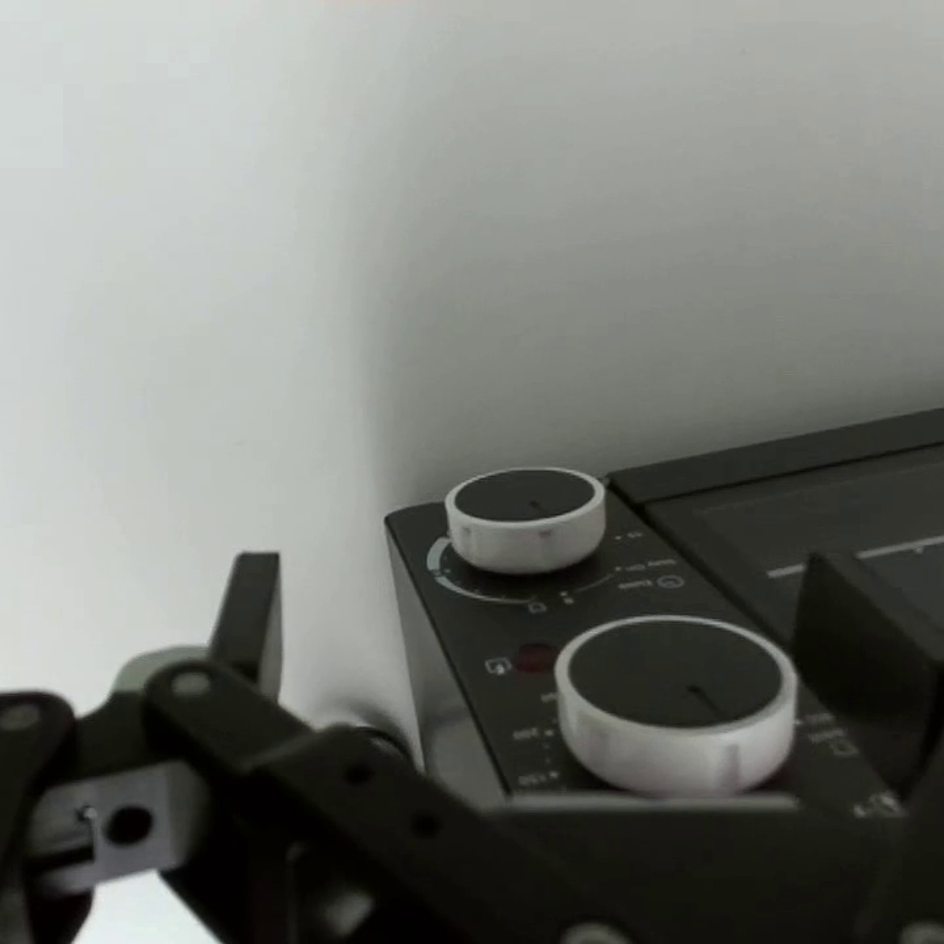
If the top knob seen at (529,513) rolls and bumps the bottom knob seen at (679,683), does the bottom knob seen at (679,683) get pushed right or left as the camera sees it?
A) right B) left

A

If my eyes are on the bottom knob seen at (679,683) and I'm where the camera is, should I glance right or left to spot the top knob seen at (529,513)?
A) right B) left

B

